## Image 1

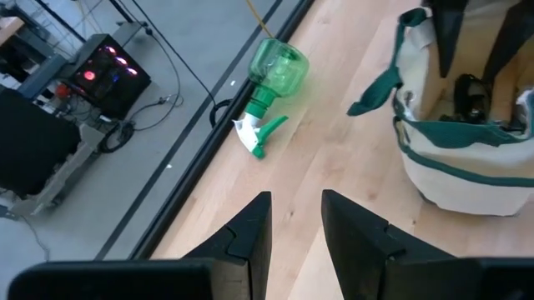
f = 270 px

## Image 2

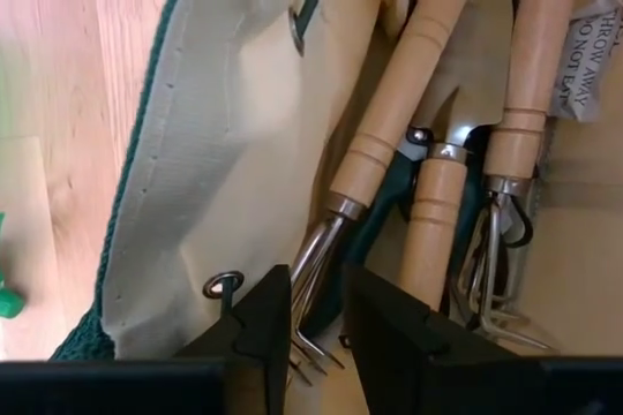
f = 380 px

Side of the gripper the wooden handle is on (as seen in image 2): right
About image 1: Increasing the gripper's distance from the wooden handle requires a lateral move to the left.
